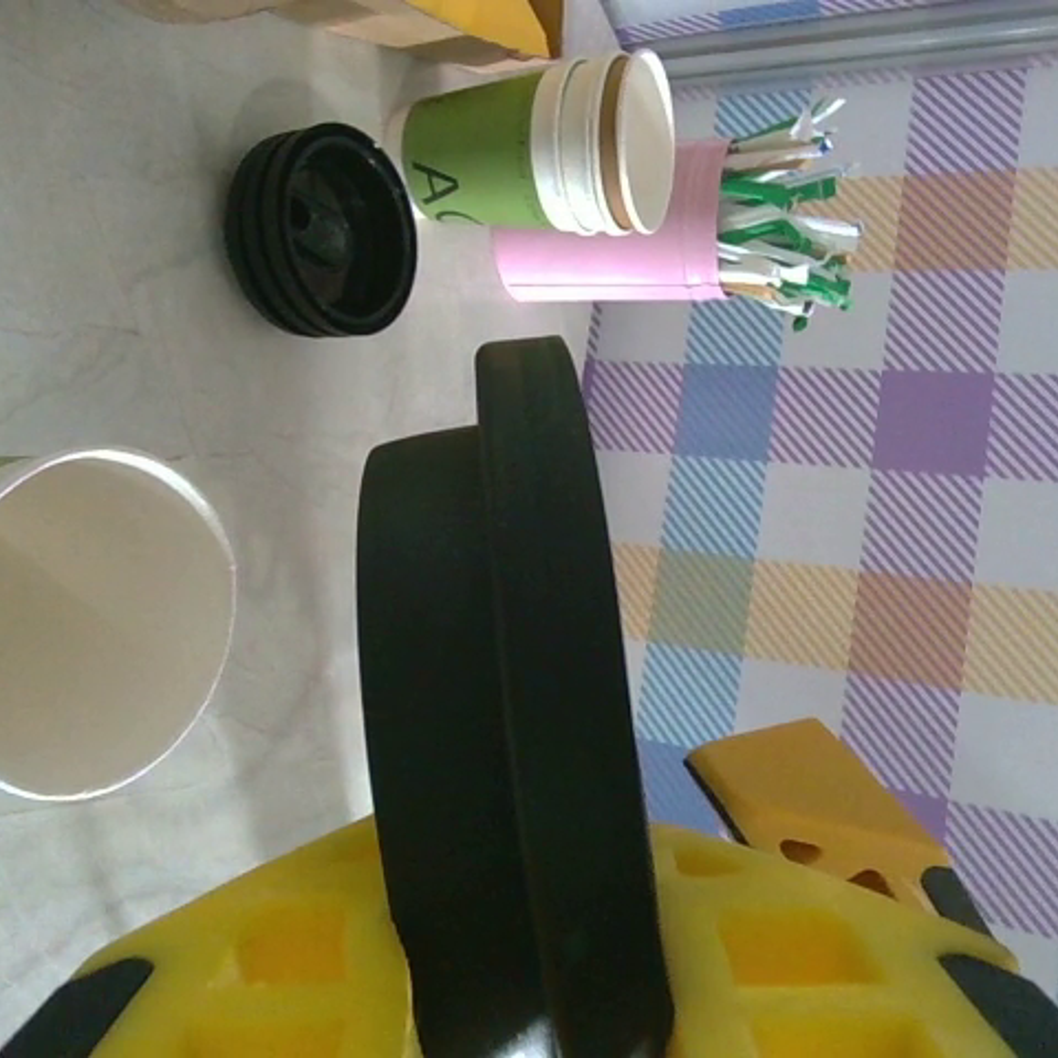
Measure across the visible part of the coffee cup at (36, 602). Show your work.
True span ≈ 7.8 cm
Edge pixels: (36, 459), (36, 799)
Apparent span = 799 − 459 = 340 px
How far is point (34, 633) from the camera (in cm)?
26.5
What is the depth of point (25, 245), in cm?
29.5
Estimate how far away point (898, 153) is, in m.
0.762
